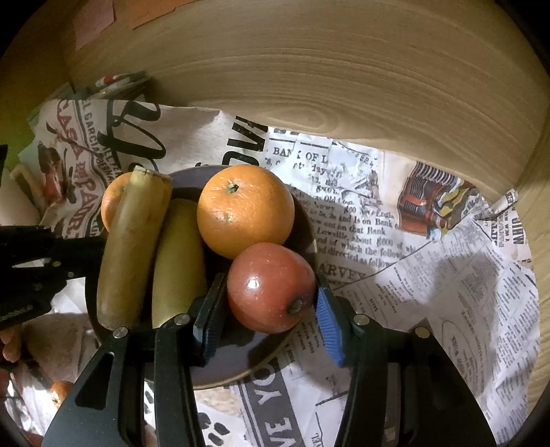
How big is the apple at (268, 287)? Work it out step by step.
Real size ≈ 4.4 cm
Edge pixels: (227, 281), (314, 295)
Size in pixels = sqrt((314 - 227)^2 + (295 - 281)^2) = 88 px
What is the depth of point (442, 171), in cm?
17.5
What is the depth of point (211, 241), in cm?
13.0
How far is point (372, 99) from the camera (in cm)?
16.0
